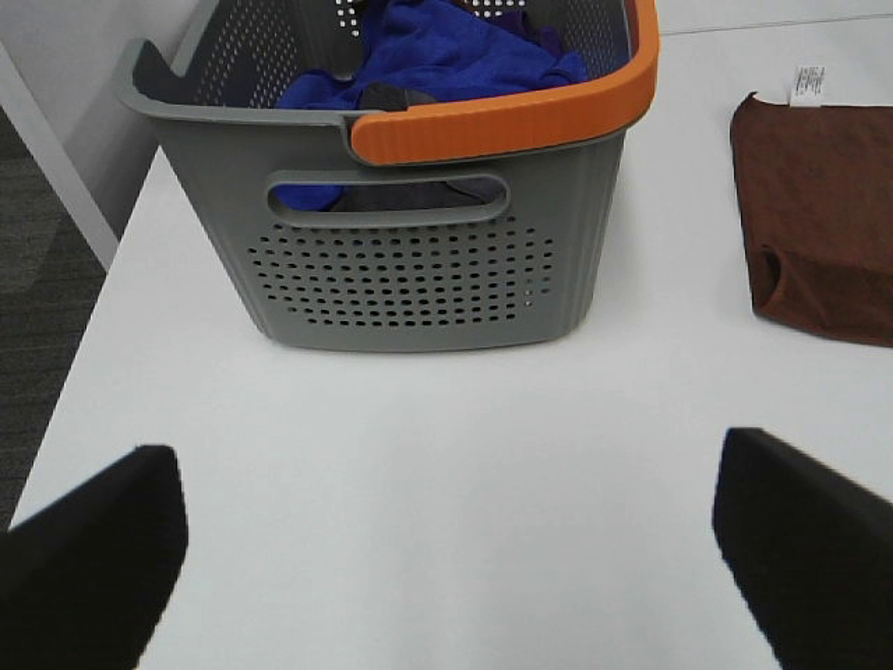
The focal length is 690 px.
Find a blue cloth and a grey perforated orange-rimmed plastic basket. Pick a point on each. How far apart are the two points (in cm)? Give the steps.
Blue cloth: at (429, 48), depth ≈ 58.8 cm
Grey perforated orange-rimmed plastic basket: at (497, 272), depth ≈ 38.8 cm
Offset across the image ≈ 20.5 cm
Depth offset = 58.8 - 38.8 = 20.0 cm
Straight-line distance = √(offset across the image² + depth offset²) = √(20.5² + 20.0²) = 28.6 cm
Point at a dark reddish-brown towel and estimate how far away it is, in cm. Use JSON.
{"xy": [814, 166], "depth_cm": 54.4}
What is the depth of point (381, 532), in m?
0.375
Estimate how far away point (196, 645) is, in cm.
34.3
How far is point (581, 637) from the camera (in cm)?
33.3
